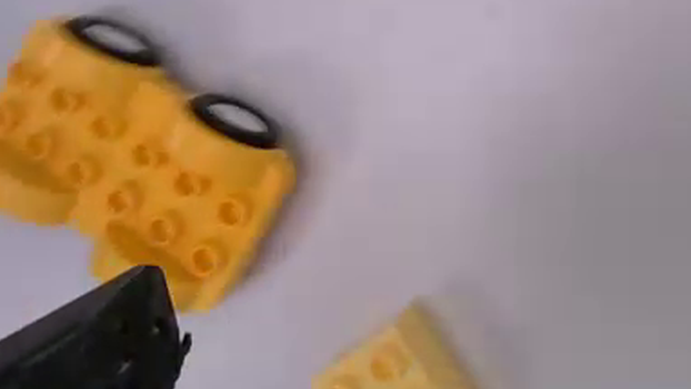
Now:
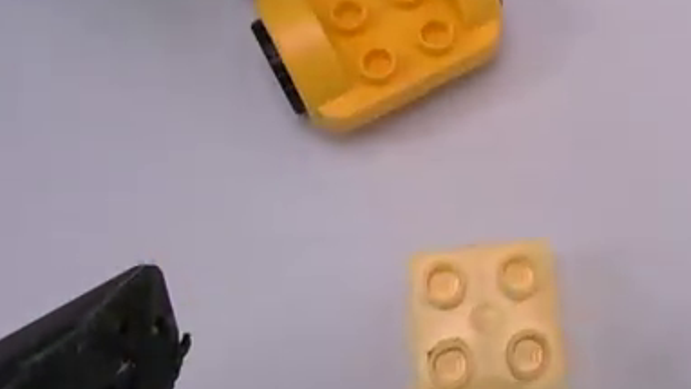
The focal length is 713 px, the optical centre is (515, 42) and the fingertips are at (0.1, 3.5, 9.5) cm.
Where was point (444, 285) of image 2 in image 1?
out of view
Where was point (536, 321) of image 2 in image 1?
out of view
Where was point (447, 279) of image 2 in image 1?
out of view
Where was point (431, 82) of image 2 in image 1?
[255, 239]
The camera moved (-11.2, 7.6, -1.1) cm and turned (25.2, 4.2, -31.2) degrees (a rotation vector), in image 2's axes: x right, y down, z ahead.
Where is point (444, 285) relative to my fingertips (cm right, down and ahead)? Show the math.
In image 1: out of view, so can't triangulate
Estimated depth ≈ 15.3 cm
Right of the camera = (x - centre x) × depth / focal length = (444 - 515) × 15.3 / 713 = -1.5 cm
Down from the camera = (y - centre y) × depth / focal length = (285 - 42) × 15.3 / 713 = 5.2 cm
From the fingertips = (right, down, depth) - fingertips = (-1.5, 5.2, 15.3) - (0.1, 3.5, 9.5) = (-1.6, 1.7, 5.8) cm
Is that point where the fingertips would close? no
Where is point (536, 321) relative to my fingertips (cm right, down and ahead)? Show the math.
In image 1: out of view, so can't triangulate
Estimated depth ≈ 15.0 cm
Right of the camera = (x - centre x) × depth / focal length = (536 - 515) × 15.0 / 713 = 0.4 cm
Down from the camera = (y - centre y) × depth / focal length = (321 - 42) × 15.0 / 713 = 5.9 cm
From the fingertips = (right, down, depth) - fingertips = (0.4, 5.9, 15.0) - (0.1, 3.5, 9.5) = (0.3, 2.4, 5.5) cm
Is that point where the fingertips would close? no
